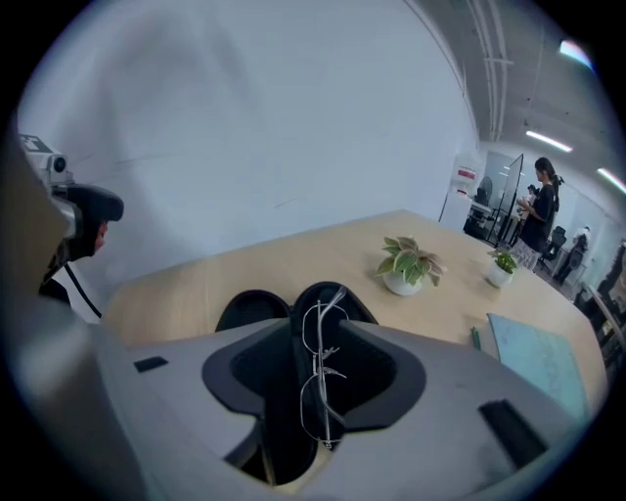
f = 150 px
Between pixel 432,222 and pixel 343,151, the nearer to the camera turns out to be pixel 343,151.
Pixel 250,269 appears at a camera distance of twenty-five centimetres.
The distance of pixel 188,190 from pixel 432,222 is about eighty-two centimetres.
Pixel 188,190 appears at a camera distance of twenty-five centimetres.
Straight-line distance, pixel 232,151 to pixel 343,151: thirty-three centimetres.
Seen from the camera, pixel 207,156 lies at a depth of twenty-five centimetres.
